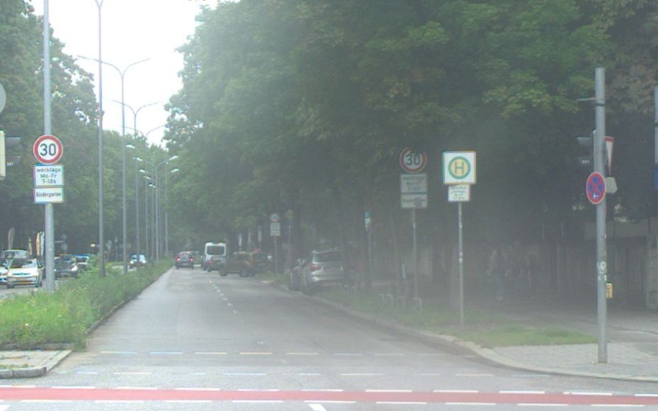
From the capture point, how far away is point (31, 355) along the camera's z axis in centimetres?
3359

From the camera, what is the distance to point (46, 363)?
97.5ft

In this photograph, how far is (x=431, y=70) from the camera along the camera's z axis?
46.8 m

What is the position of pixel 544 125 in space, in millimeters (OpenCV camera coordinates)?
(4416, -1629, 50391)

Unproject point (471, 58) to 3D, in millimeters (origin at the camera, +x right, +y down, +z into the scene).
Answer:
(2950, -3043, 51110)

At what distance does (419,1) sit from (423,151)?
7576mm

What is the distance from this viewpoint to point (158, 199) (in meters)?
50.4

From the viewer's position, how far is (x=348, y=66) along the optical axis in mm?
51985

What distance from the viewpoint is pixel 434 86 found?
160ft

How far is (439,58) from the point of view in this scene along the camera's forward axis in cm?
5207

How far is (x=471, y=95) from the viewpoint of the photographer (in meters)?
49.6

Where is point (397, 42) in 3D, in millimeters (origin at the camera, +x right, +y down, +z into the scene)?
(1285, -3081, 46558)

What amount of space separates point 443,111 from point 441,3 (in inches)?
109

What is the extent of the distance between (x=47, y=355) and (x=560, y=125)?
1937cm

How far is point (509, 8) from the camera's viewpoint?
46.3 metres

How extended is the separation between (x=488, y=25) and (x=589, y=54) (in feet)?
7.49
